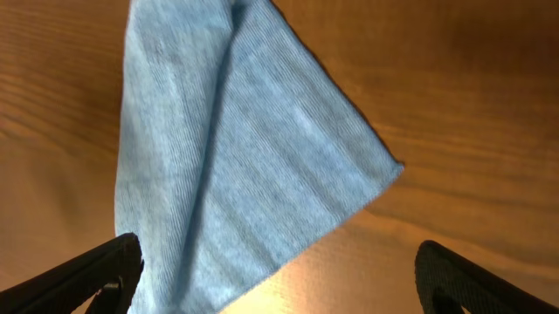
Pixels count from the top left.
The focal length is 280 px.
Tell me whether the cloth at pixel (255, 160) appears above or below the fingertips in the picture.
Above
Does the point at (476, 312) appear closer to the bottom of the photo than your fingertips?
Yes
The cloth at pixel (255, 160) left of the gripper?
Yes
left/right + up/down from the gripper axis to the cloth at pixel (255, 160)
0.018 m left and 0.029 m down
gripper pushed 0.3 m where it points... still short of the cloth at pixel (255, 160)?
No
